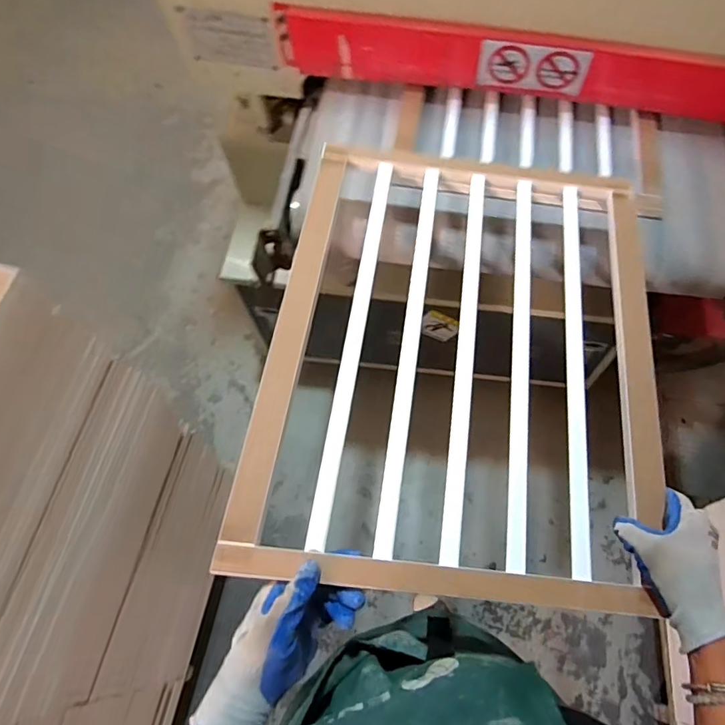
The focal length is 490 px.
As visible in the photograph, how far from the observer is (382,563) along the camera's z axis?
487 millimetres

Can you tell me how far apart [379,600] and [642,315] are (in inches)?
45.14

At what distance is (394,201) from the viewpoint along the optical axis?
2.713 feet

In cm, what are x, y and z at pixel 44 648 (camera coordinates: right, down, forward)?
(-41.8, 39.1, 71.2)

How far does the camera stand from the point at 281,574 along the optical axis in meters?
0.485

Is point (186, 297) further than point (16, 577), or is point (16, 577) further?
point (186, 297)

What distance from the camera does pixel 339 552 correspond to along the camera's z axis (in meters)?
0.497

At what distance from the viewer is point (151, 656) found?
1.104 m

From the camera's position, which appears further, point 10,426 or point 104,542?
point 104,542

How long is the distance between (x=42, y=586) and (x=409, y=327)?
1.904ft

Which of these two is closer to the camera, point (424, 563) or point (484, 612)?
point (424, 563)

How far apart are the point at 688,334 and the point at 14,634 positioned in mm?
1435

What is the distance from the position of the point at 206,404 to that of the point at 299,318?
123.5 cm

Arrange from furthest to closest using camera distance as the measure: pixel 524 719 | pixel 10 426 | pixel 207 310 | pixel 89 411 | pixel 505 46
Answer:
pixel 207 310 → pixel 505 46 → pixel 89 411 → pixel 10 426 → pixel 524 719

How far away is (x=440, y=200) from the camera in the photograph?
83.5cm

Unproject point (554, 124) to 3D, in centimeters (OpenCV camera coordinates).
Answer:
(36.9, -44.1, 91.1)

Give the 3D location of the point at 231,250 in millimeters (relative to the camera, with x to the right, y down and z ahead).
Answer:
(-306, -268, 1313)

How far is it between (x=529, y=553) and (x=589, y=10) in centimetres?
95.0

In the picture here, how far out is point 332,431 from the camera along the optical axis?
558 millimetres

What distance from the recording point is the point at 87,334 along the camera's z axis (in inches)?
27.71

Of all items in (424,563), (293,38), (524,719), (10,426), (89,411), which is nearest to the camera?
(524,719)

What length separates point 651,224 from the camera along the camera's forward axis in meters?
0.799

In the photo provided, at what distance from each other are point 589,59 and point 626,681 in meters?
1.505
